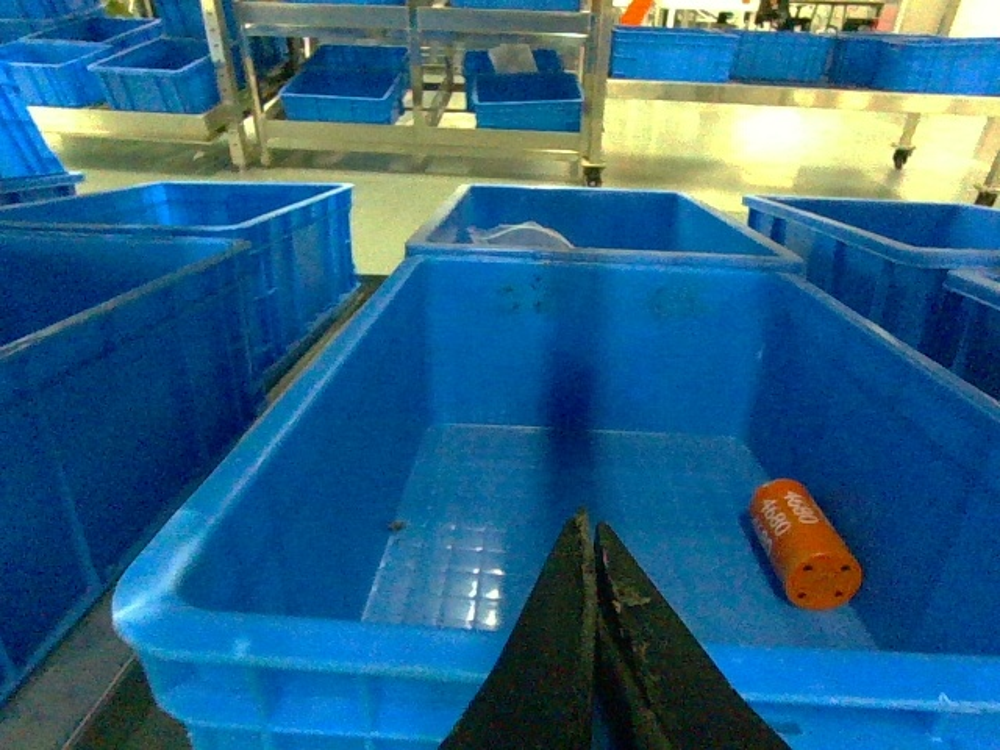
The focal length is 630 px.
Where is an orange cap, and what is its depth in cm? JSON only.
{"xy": [805, 541], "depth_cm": 38.0}
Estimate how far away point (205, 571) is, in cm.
18.0
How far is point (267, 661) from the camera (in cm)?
14.2
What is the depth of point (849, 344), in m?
0.411
